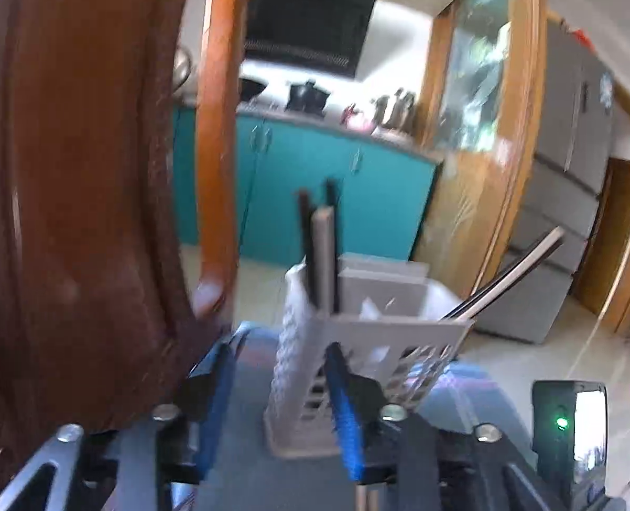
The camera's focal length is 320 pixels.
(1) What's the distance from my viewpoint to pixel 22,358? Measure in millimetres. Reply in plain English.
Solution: From the viewpoint of this photo, pixel 22,358 is 85 mm away.
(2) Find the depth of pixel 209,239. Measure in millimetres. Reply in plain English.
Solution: Pixel 209,239 is at a depth of 304 mm.
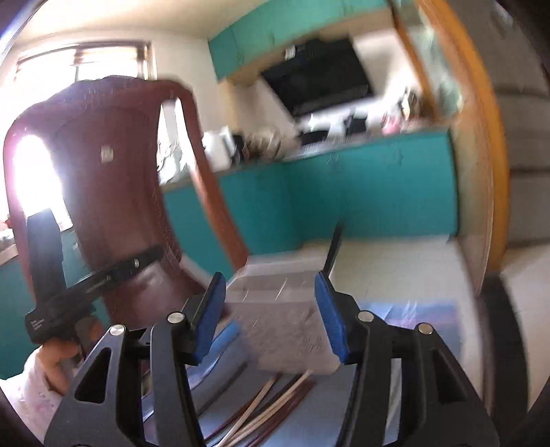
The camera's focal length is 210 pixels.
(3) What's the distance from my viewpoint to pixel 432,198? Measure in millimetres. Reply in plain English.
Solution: From the viewpoint of this photo, pixel 432,198 is 1092 mm away.
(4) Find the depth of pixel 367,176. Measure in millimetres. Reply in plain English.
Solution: Pixel 367,176 is at a depth of 1310 mm.
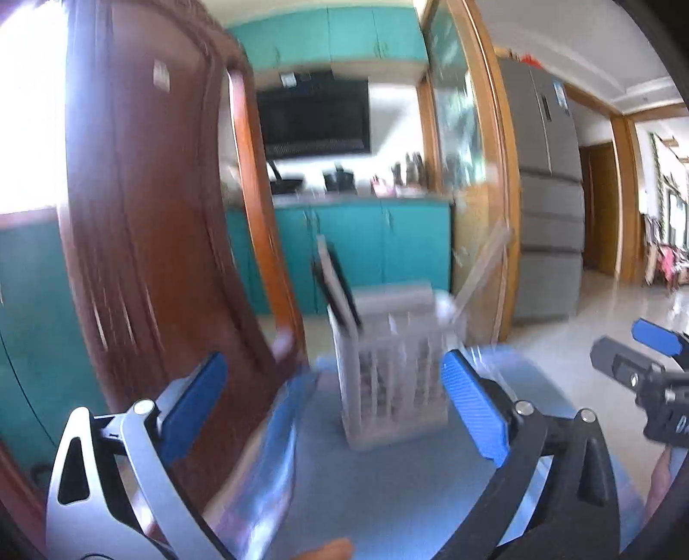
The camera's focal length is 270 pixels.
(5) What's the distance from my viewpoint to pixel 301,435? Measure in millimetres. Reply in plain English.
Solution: From the viewpoint of this photo, pixel 301,435 is 294 mm away.
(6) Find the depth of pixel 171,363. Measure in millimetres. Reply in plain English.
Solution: Pixel 171,363 is at a depth of 163 mm.
